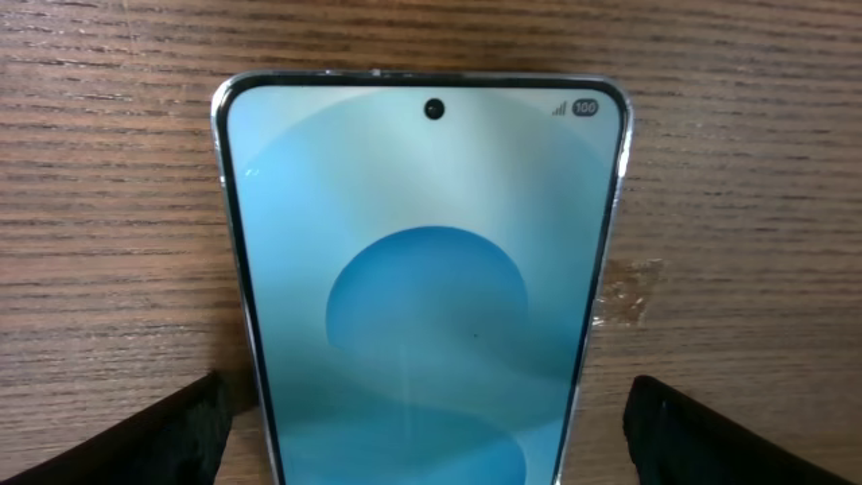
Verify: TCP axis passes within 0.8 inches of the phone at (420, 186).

No

